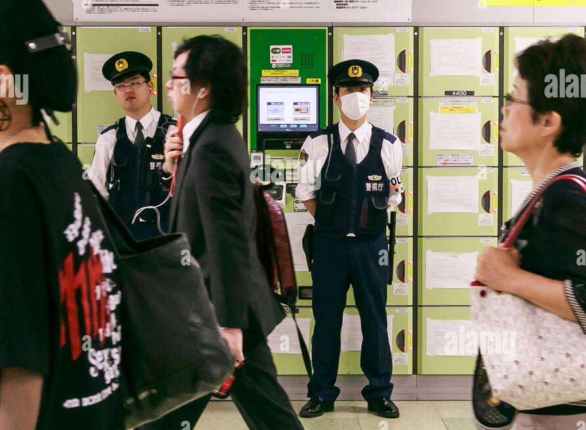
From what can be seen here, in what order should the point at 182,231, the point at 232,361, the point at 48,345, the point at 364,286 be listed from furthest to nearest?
the point at 364,286 → the point at 182,231 → the point at 232,361 → the point at 48,345

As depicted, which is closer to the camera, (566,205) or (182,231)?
(566,205)

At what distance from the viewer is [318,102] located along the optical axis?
4.22 meters

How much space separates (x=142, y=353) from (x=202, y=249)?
0.94 m

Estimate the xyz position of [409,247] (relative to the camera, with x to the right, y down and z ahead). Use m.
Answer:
(0.70, 0.20, 4.23)

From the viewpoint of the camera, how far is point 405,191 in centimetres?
423

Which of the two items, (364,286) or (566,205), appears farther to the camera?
(364,286)

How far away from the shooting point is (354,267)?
3.94 meters

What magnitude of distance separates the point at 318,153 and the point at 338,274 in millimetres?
703

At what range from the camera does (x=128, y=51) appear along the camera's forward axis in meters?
4.11

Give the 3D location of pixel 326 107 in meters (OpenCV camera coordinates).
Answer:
(0.20, -0.64, 4.22)

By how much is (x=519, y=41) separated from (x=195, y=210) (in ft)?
9.27

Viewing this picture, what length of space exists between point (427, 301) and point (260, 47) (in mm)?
1824

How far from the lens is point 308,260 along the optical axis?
411cm

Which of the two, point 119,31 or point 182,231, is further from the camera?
point 119,31

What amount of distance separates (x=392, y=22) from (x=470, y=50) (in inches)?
19.4

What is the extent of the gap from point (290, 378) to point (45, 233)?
3.33m

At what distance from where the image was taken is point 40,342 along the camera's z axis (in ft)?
3.46

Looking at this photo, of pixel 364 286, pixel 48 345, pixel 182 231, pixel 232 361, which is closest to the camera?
pixel 48 345

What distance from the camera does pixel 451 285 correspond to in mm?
4249

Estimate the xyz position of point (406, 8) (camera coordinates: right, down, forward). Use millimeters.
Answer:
(682, -1246, 4238)

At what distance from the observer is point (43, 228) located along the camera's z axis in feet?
3.52

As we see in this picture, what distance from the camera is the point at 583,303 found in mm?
1340
